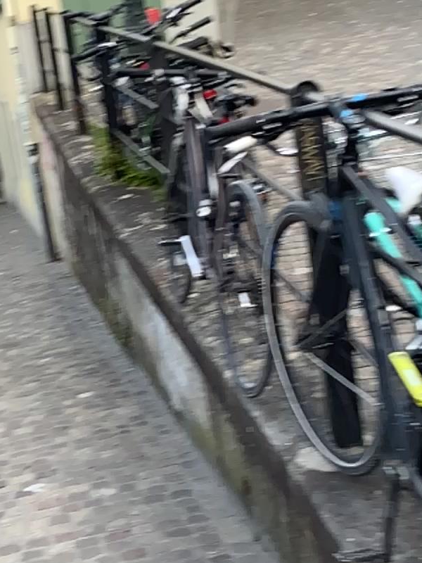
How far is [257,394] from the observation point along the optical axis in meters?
3.48

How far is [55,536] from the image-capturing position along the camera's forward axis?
4158 mm

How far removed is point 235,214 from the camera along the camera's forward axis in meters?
3.42

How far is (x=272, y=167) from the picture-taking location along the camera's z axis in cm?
293

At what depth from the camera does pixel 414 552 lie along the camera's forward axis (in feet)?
8.06

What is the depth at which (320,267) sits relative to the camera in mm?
2686

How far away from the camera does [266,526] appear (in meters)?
3.91
